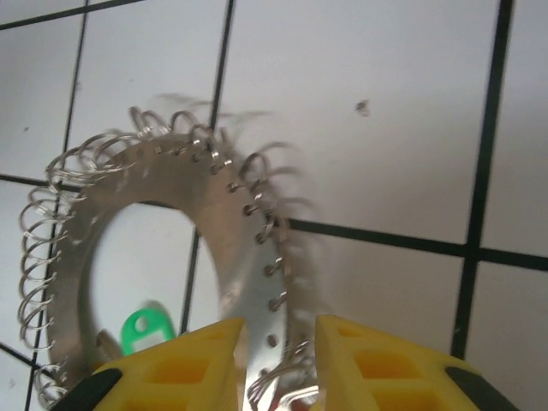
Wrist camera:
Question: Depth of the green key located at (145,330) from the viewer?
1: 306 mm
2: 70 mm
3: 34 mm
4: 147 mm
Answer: 4: 147 mm

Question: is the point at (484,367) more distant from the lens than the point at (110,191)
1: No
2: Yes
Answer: 1: No

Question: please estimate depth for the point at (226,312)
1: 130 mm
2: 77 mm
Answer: 1: 130 mm

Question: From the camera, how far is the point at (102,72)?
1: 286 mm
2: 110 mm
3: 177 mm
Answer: 3: 177 mm

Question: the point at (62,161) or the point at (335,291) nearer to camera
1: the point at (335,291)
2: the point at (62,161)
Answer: 1: the point at (335,291)

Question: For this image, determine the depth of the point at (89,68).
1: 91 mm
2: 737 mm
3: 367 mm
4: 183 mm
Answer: 4: 183 mm

